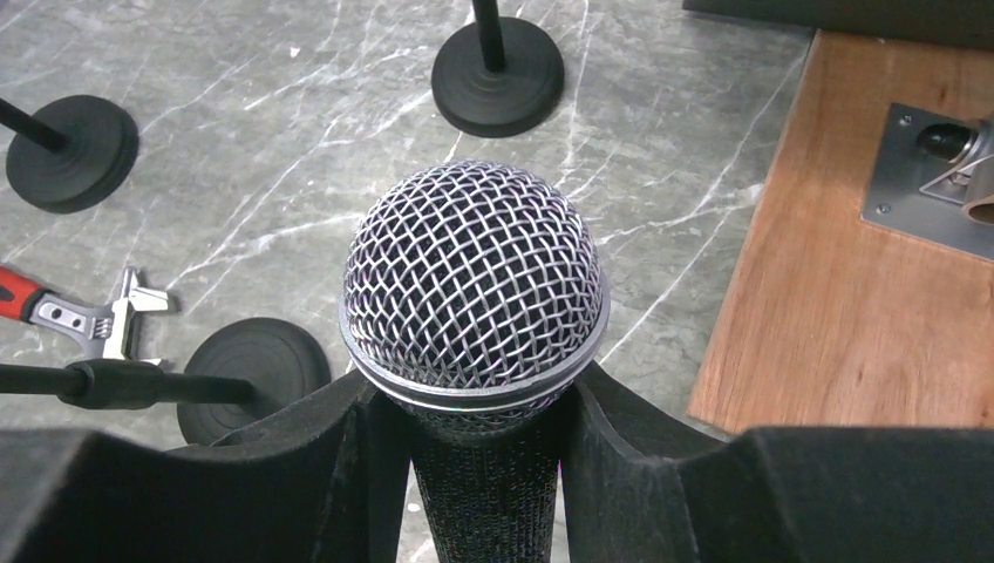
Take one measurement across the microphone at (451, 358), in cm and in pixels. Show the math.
Real size ~ 4.0 cm
Opposite edges: (344, 339), (572, 381)
Size in pixels = sqrt((572 - 344)**2 + (381 - 339)**2) = 232 px
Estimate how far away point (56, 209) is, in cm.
42.8
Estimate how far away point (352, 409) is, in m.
0.088
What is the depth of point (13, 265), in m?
0.423
